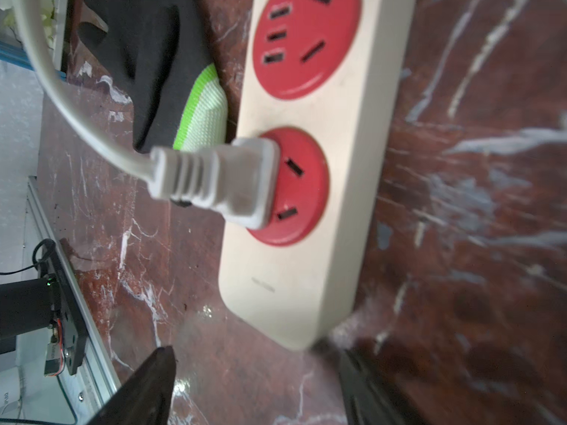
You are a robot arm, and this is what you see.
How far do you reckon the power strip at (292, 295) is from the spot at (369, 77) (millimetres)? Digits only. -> 62
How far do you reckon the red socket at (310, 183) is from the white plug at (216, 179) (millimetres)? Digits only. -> 27
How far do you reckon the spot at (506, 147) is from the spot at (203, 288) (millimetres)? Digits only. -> 146
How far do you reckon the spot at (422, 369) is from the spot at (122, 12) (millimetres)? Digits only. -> 266
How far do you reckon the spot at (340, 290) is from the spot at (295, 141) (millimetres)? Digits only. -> 47
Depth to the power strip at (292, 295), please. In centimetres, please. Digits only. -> 8.1
